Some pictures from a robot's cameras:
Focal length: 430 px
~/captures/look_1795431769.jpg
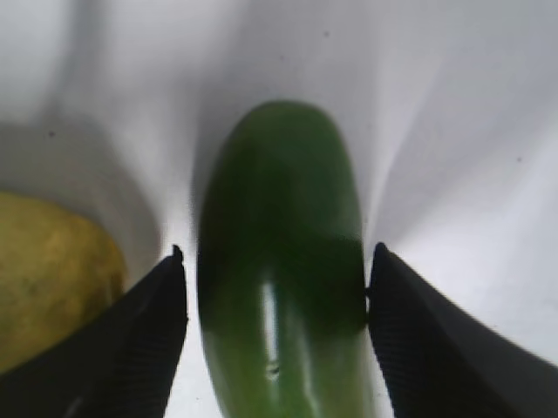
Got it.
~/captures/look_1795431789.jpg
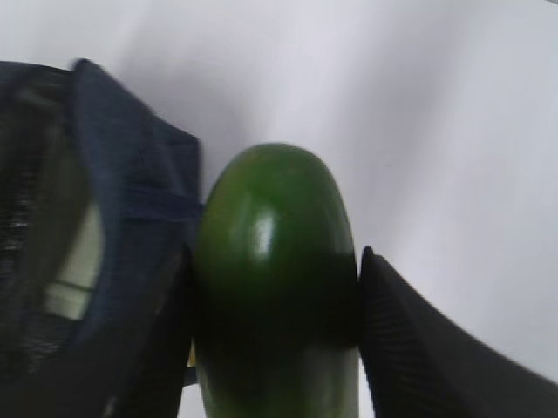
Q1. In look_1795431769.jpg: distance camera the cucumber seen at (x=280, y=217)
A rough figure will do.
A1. 0.11 meters

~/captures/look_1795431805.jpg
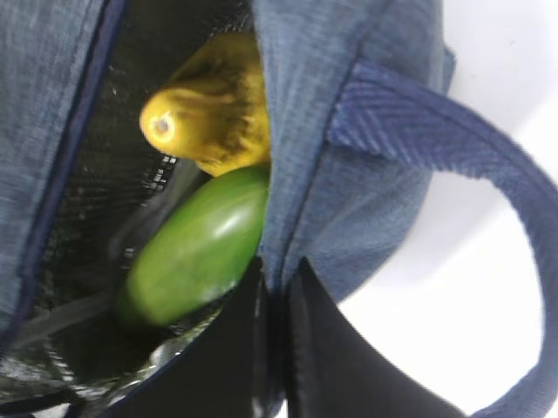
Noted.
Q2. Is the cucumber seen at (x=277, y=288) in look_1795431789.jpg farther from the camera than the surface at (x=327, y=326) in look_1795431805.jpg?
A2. Yes

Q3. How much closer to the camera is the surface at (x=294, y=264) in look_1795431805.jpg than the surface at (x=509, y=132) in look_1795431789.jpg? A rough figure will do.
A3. 0.24 meters

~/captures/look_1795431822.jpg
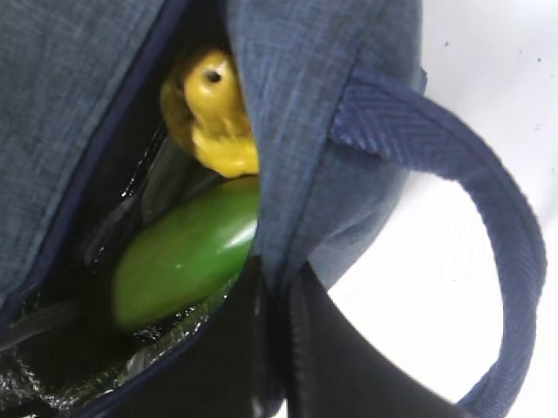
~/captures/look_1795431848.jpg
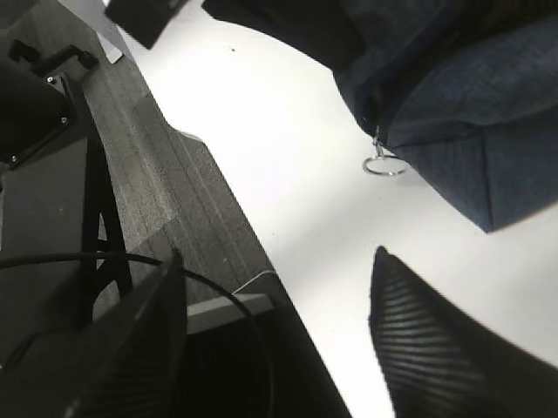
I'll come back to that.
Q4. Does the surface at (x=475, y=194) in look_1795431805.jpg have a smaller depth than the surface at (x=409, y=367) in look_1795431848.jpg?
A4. No

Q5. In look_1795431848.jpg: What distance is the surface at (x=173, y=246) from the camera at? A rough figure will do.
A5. 1.39 meters

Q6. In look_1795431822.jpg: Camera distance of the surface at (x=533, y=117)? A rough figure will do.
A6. 0.24 meters

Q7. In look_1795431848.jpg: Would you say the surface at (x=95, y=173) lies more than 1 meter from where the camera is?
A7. No

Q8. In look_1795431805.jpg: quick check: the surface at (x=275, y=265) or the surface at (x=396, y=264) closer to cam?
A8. The surface at (x=275, y=265)

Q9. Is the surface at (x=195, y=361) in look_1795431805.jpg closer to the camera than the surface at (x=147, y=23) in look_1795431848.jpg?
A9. Yes

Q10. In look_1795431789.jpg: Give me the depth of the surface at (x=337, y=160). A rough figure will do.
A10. 0.36 meters

